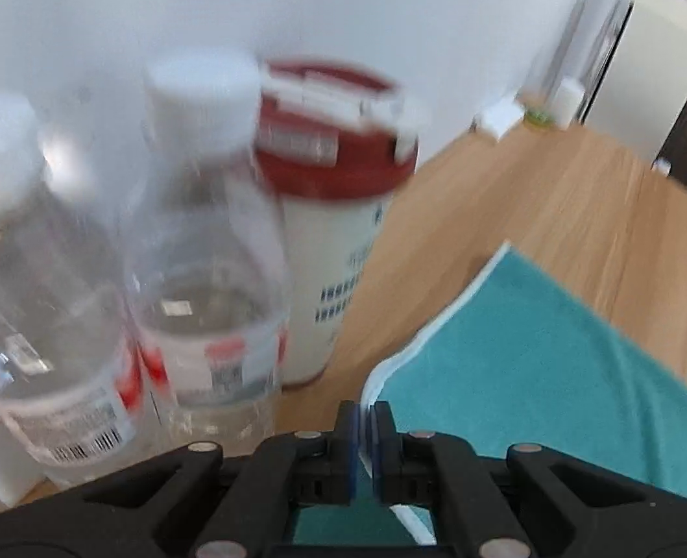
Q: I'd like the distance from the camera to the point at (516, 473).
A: 3.3 in.
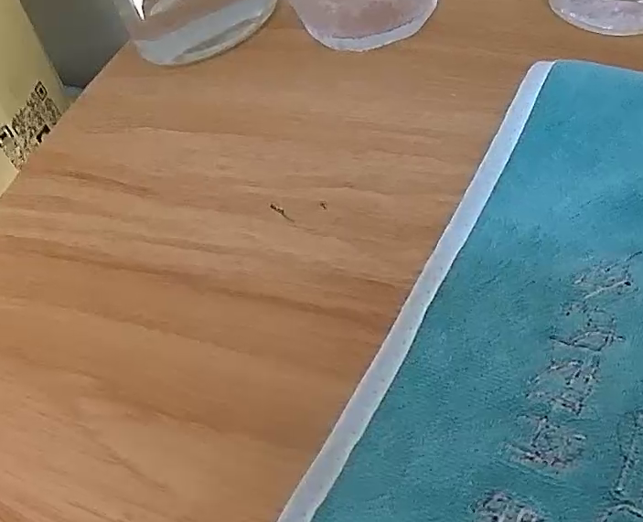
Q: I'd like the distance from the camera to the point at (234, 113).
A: 11.0 in.
